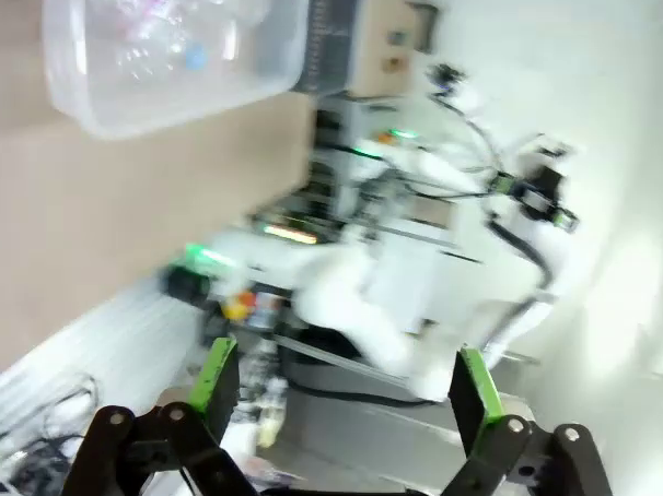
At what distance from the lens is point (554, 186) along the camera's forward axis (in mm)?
533

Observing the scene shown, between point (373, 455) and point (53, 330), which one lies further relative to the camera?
point (373, 455)

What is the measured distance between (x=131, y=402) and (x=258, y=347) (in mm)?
510

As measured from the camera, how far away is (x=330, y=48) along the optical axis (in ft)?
2.491

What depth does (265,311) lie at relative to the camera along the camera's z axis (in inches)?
48.54

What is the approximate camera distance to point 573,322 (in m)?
3.183

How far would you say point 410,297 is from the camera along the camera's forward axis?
86.68 inches

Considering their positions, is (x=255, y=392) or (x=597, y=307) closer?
(x=255, y=392)

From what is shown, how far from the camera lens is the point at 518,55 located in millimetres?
2703

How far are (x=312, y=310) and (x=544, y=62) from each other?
9.765 ft

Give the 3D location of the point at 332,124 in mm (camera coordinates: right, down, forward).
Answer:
(4, -633, 1961)

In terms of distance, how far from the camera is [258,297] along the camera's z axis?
1175 millimetres

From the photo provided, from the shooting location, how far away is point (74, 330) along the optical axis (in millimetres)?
639

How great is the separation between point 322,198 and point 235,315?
119.0 cm

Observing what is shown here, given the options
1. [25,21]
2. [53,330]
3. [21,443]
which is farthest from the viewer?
[21,443]

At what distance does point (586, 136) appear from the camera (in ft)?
8.835

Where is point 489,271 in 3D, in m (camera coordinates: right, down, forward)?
(1.437, 0.210, 3.415)

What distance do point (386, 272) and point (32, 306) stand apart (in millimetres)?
1930

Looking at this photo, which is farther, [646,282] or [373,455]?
[373,455]

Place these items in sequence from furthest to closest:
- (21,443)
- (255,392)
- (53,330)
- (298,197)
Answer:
1. (298,197)
2. (255,392)
3. (21,443)
4. (53,330)

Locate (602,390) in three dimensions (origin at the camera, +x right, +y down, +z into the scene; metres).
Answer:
(2.135, 1.109, 2.467)

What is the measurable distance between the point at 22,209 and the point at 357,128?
5.848 ft

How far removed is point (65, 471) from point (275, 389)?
0.880 metres
